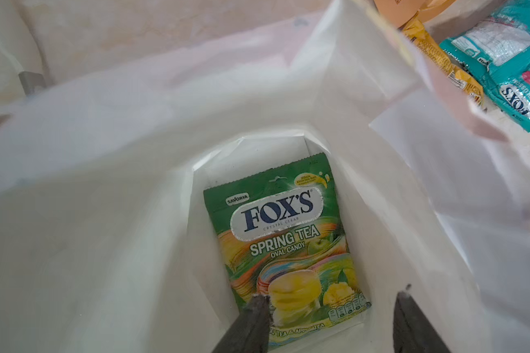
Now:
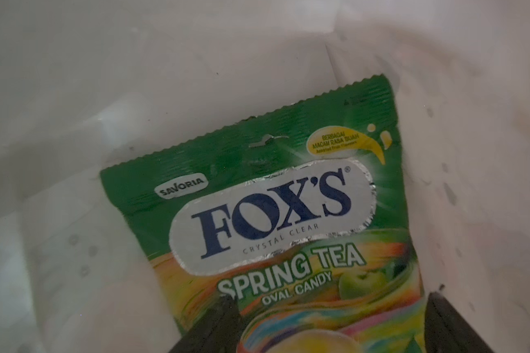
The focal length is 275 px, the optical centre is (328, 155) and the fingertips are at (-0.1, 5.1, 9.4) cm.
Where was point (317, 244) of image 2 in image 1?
[298, 227]
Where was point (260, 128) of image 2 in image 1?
[274, 173]
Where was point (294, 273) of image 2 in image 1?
[287, 241]
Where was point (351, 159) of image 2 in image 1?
[313, 186]
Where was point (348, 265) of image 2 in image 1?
[312, 236]
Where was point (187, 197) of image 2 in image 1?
[239, 204]
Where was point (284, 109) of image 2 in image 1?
[285, 165]
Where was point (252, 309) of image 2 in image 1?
[265, 259]
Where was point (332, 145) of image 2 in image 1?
[305, 181]
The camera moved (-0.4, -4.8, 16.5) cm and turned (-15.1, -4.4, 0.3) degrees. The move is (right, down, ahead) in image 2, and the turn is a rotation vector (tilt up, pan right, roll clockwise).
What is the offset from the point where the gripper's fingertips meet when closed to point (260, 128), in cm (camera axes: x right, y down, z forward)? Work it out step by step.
In image 1: (274, 173)
Lens distortion: small
With the camera's turn undone = (274, 173) rotated by (15.1, 4.4, -0.3) degrees = (295, 100)
Disparity in x = 295 - 260 = 35 px
Pixels from centre = 295 - 328 = -33 px
Depth = (focal length · move right - pixels from centre · move ahead) / disparity = (275 · (-0.4) - (-33) · 16.5) / 35 = (-110 - (-544.5)) / 35 = 434.5 / 35 = 12.4 cm
Right of the camera = (x - centre x) · depth / focal length = (260 - 328) · 12.4 / 275 = -3.1 cm
Down from the camera = (y - centre y) · depth / focal length = (128 - 155) · 12.4 / 275 = -1.2 cm
From the fingertips = (right, down, depth) - fingertips = (-3.1, -1.2, 12.4) - (-0.1, 5.1, 9.4) = (-3.0, -6.3, 3.0) cm
Would closing now pinch that exact spot? no
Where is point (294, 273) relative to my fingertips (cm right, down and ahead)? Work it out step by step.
In image 1: (287, 241)
Lens distortion: small
With the camera's turn undone = (287, 241) rotated by (15.1, 4.4, -0.3) degrees = (310, 166)
Disparity in y = 166 - 273 = -107 px
Pixels from centre = 166 - 155 = 11 px
Depth = (focal length · move down - pixels from centre · move ahead) / disparity = (275 · (-4.8) - 11 · 16.5) / (-107) = (-1320 - 181.5) / (-107) = -1501.5 / (-107) = 14.0 cm
Right of the camera ≈ -1.7 cm
Down from the camera ≈ 5.6 cm
From the fingertips = (right, down, depth) - fingertips = (-1.7, 5.6, 14.0) - (-0.1, 5.1, 9.4) = (-1.6, 0.5, 4.6) cm
Would closing now pinch that exact spot? no
